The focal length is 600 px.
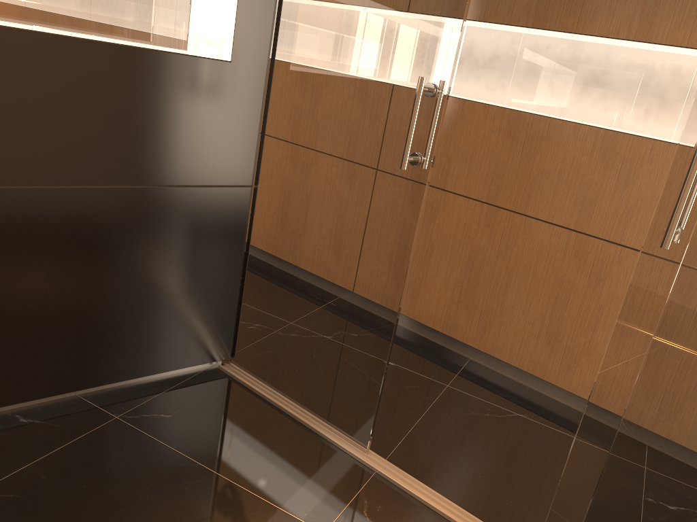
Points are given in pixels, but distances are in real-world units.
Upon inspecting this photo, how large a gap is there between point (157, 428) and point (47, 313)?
0.63 m

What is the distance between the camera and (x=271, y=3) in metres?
2.46

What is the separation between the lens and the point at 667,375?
173 cm

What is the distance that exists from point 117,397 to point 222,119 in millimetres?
1273

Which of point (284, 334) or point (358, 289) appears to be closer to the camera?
point (358, 289)

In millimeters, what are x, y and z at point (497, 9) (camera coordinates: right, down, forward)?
(772, -1310, 3135)

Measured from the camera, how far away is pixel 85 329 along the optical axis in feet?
8.00

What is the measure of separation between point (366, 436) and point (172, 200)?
126 centimetres

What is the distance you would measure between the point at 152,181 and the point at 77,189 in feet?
0.94

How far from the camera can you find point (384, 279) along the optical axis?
2.33 m

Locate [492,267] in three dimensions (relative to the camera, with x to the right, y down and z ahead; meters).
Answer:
(0.80, 0.04, 3.36)

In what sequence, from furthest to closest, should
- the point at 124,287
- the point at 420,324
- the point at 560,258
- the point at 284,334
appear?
the point at 420,324 > the point at 560,258 > the point at 284,334 > the point at 124,287

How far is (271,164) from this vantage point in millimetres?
2612

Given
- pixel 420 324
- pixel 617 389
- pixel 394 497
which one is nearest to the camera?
pixel 617 389

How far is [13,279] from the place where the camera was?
7.18ft

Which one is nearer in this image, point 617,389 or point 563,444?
point 617,389

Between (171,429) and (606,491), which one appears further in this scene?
(171,429)

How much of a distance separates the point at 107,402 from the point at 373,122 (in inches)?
63.4

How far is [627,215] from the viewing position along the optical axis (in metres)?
2.89

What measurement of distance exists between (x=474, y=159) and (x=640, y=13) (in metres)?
1.03

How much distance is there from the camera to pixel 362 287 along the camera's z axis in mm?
2403

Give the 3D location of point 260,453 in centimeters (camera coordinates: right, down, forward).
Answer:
(-36, 77, 243)

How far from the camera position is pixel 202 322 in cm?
280
